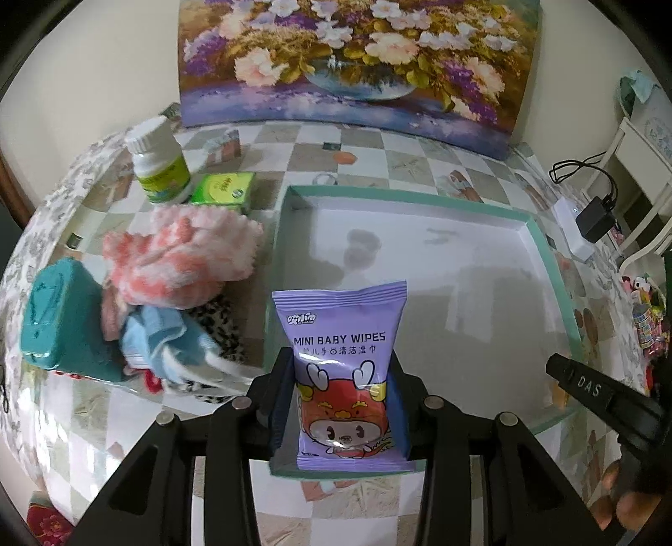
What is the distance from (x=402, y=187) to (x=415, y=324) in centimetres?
16.6

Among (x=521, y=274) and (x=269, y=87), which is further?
(x=269, y=87)

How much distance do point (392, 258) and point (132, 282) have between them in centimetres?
19.6

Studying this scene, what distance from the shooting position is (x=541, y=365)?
0.598 ft

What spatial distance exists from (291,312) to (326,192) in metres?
0.153

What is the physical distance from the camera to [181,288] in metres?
0.106

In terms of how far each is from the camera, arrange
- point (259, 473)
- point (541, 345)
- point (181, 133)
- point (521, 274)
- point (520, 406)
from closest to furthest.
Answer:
1. point (259, 473)
2. point (520, 406)
3. point (541, 345)
4. point (521, 274)
5. point (181, 133)

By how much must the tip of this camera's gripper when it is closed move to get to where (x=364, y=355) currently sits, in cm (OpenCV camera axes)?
(1.2, -0.7, -2.9)

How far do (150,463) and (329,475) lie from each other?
0.107 meters

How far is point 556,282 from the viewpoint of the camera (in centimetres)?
20.6

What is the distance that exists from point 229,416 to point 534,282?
30.7cm

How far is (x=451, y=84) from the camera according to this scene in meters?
0.274

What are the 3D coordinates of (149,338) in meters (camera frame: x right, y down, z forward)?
(-0.094, 0.025, 0.104)

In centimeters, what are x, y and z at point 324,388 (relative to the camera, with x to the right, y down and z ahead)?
(-0.5, 4.2, 10.3)

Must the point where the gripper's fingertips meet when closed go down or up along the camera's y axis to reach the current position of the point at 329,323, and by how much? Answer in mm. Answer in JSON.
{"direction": "up", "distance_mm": 20}

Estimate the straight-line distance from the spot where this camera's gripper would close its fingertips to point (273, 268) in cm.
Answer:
8.3

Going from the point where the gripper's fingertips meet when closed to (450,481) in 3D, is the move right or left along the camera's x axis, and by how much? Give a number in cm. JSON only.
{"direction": "right", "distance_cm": 2.8}

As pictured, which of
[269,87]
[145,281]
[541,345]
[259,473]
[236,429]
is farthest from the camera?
[269,87]

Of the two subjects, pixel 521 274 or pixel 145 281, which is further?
pixel 521 274

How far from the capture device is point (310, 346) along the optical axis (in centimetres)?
10.7

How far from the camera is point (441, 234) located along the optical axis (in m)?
0.242

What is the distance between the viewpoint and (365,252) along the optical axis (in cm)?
22.3

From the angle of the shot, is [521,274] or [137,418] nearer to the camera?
[137,418]

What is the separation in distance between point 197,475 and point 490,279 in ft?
0.997

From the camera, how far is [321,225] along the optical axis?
234mm

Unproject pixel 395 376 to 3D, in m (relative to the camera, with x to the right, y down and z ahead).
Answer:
(0.024, 0.035, 0.097)

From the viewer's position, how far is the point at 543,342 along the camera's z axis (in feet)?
0.635
